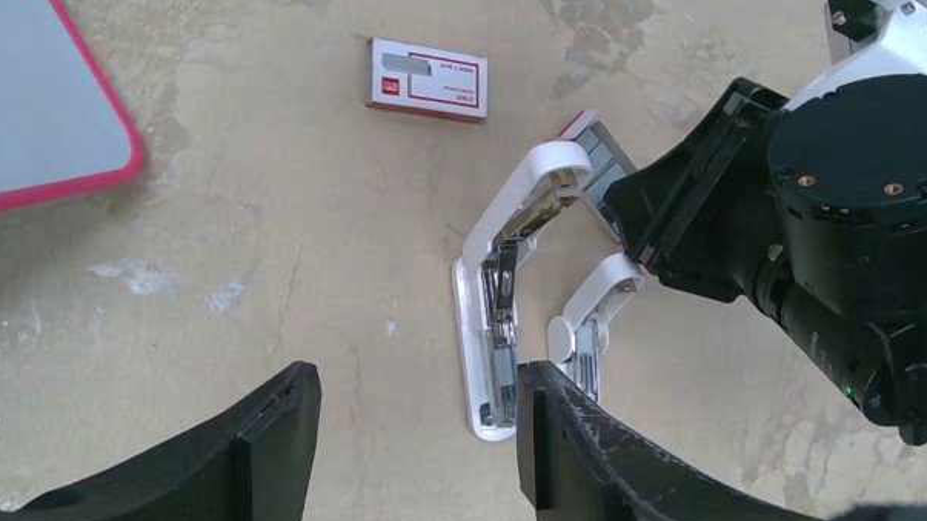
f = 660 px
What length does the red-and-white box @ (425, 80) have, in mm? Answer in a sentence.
The longest side of the red-and-white box @ (425, 80) is approximately 67 mm.

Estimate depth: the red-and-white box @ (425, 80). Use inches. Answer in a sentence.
Looking through the camera, the red-and-white box @ (425, 80) is about 14.5 in away.

